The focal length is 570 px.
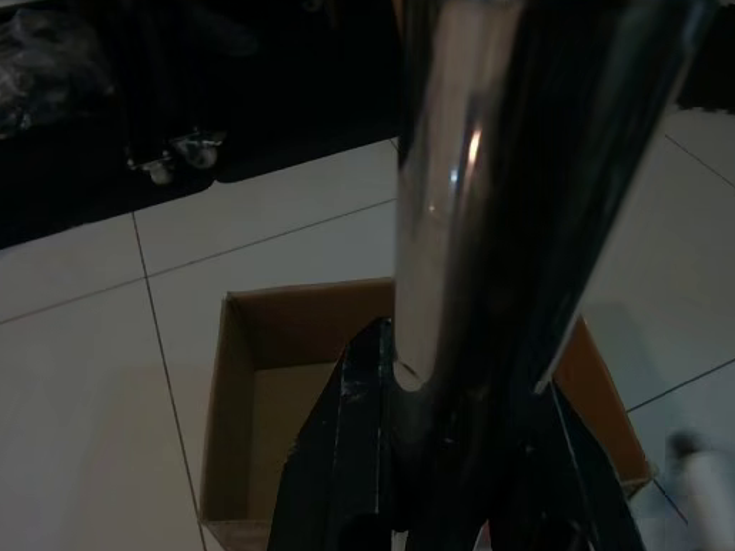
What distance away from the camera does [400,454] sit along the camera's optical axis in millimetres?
70

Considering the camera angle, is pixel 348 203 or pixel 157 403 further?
pixel 348 203

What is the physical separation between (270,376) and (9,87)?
86.4cm

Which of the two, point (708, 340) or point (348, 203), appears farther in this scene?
point (348, 203)

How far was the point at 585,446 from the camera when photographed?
69mm

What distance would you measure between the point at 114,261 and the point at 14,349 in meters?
0.192

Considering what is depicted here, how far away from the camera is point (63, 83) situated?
3.915 ft

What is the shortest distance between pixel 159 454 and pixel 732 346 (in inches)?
30.98

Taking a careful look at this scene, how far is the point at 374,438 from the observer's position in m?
0.067

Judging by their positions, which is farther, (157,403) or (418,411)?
(157,403)

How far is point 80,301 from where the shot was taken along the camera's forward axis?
0.886 meters

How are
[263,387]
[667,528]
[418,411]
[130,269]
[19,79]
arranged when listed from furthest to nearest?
[19,79], [130,269], [263,387], [667,528], [418,411]

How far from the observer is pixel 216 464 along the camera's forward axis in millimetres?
559

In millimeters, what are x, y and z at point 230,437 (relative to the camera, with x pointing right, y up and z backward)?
(-148, -175, -619)

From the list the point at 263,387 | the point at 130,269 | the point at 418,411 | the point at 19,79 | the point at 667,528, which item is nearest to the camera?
the point at 418,411

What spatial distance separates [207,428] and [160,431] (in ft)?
0.733

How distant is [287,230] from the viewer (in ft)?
3.157

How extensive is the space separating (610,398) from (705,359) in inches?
11.13

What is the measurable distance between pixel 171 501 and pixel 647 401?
60.8 cm

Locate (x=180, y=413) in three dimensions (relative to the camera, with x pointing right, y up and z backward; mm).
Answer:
(-245, -181, -754)

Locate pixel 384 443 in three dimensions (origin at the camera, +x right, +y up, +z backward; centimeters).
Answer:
(0.2, -2.0, -6.7)

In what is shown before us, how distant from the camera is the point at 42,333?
2.791 ft

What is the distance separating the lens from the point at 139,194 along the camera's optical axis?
1036mm
